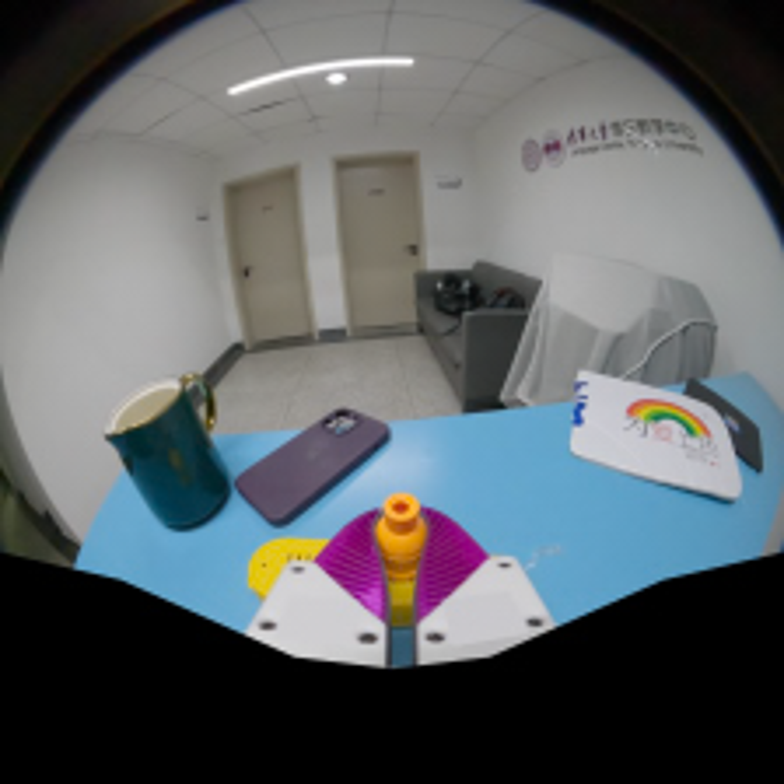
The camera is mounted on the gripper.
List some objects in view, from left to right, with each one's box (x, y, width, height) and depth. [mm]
- dark green mug: [105, 374, 126, 154]; 190 mm
- beige door: [228, 172, 84, 171]; 2988 mm
- purple smartphone: [234, 410, 154, 115]; 255 mm
- yellow plastic object: [248, 539, 81, 59]; 163 mm
- beige door: [336, 158, 84, 171]; 2823 mm
- yellow plastic object: [374, 494, 53, 87]; 120 mm
- gray sofa: [416, 262, 126, 151]; 1609 mm
- black bag: [434, 273, 46, 45]; 2402 mm
- black bag: [483, 287, 42, 21]; 1964 mm
- white cloth cover: [500, 256, 218, 150]; 606 mm

